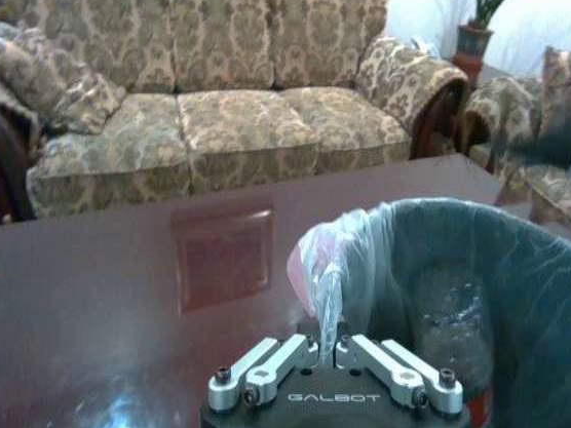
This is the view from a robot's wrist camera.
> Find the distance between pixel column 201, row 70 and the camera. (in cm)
175.9
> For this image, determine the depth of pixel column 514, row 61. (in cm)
301.2
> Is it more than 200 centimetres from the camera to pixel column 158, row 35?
no
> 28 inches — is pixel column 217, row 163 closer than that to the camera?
no
